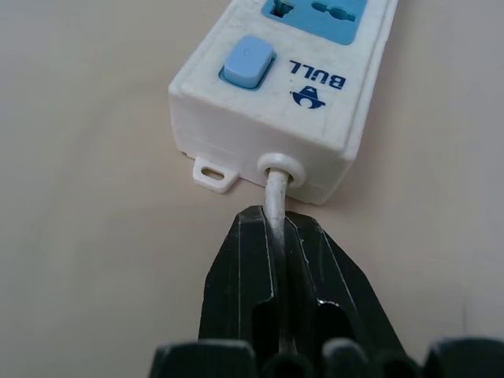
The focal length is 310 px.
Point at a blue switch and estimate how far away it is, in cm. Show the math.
Location: (248, 59)
Edges: (230, 53), (266, 72)
Apparent span = √((266 - 230)² + (72 - 53)²) = 41 px
Actual span ≈ 1.3 cm
Depth = focal length · actual span / apparent span = 310 · 1.3 / 41 = 9.8 cm
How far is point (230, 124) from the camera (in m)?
0.095
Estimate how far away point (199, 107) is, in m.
0.094
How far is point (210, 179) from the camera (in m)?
0.121
